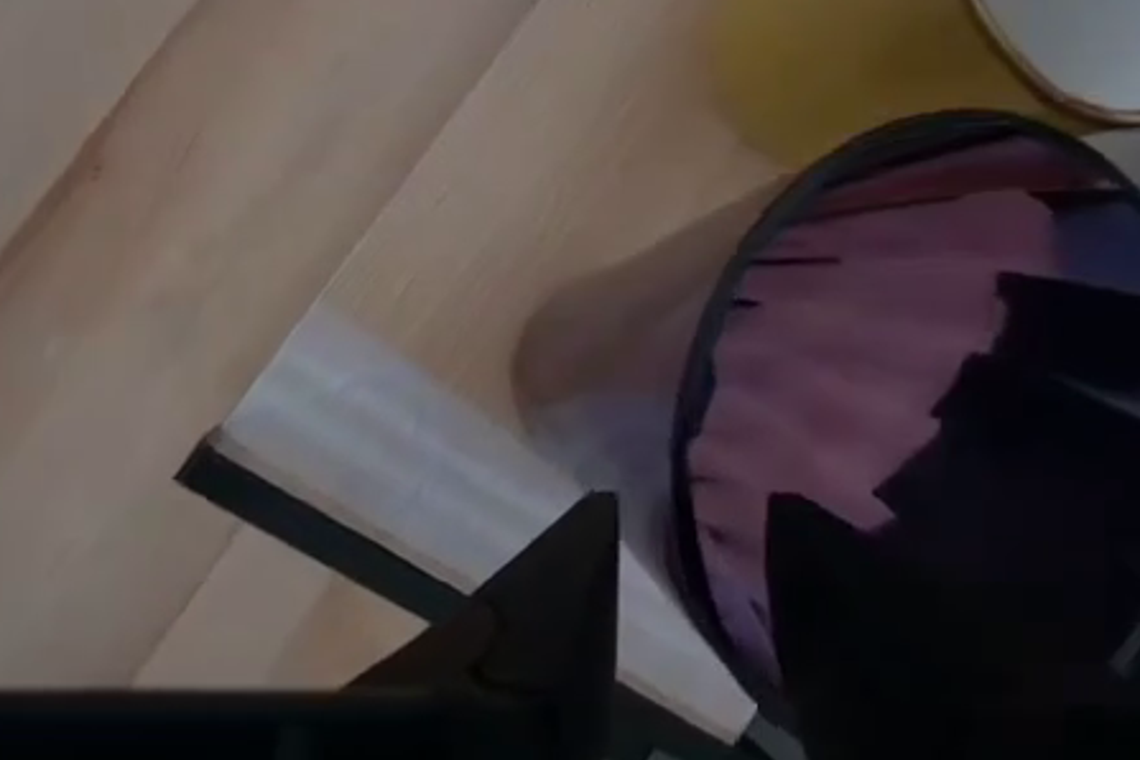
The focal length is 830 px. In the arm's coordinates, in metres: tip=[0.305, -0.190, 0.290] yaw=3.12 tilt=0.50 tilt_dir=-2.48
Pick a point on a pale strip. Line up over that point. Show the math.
Pale strip: at (437, 480)
Going straight down, the gripper lands at: (460, 440)
Offset right in the image ≈ -0.008 m
Offset up in the image ≈ -0.012 m
Image right, in the arm's axes = (cos(yaw), sin(yaw)) = (cos(3.12), sin(3.12)) = (-1.000, 0.022)
Image up, in the arm's axes = (-sin(yaw), cos(yaw)) = (-0.022, -1.000)
Move = offset right * image right + offset up * image up = -0.008 * (-1.000, 0.022) + (-0.012) * (-0.022, -1.000) = (0.008, 0.012) m
New position = tip + move = (0.305, -0.190) + (0.008, 0.012) = (0.313, -0.178) m
Distance to move = sqrt(0.008^2 + 0.012^2) = 0.014 m
Already lined up (within 0.02 m)? 0.014 < 0.02, so yes
